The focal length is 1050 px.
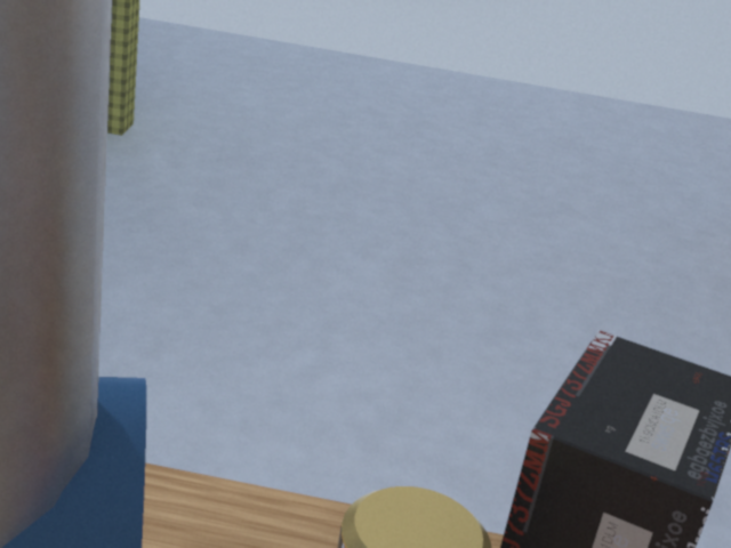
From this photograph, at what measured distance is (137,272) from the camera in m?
2.672

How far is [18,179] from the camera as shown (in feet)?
0.695

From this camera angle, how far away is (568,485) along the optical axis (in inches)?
15.44

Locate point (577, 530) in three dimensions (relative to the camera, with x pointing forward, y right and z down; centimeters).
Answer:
(39.7, 7.9, 9.6)

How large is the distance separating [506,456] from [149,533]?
1734 mm

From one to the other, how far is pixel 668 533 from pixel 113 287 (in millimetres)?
2324

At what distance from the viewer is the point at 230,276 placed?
2.726m

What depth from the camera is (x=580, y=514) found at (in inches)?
15.51

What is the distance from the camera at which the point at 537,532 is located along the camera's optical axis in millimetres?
406

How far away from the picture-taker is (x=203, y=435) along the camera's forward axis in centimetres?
210.4

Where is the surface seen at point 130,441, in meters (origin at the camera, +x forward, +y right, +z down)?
(0.295, -0.066, 0.047)

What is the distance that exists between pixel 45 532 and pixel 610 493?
20.5 centimetres

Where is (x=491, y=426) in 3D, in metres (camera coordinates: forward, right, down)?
(2.291, 0.274, 0.331)

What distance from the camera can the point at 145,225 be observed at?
2.923 metres

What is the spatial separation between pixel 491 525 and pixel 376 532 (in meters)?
1.695

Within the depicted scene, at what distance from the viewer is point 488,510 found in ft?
6.662
